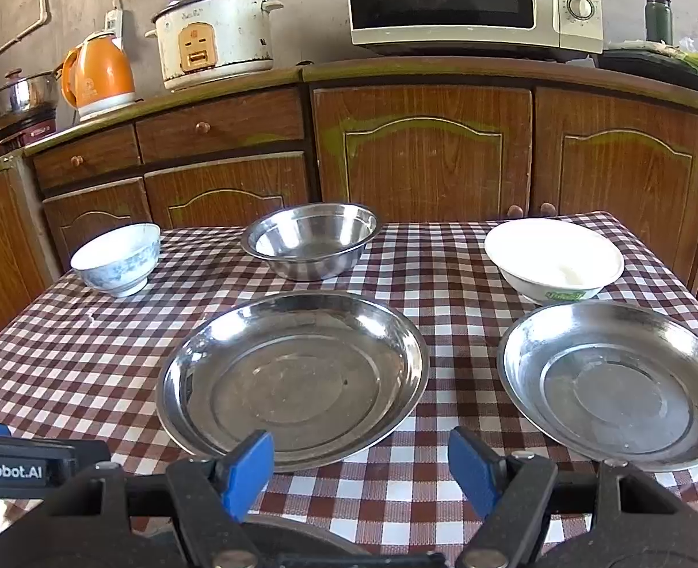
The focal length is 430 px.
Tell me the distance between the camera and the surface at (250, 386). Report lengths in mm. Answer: 338 millimeters
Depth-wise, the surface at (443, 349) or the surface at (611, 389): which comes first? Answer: the surface at (611, 389)
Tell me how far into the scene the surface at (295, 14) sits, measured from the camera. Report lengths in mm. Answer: 1036 millimeters
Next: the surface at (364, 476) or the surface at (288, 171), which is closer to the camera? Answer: the surface at (364, 476)
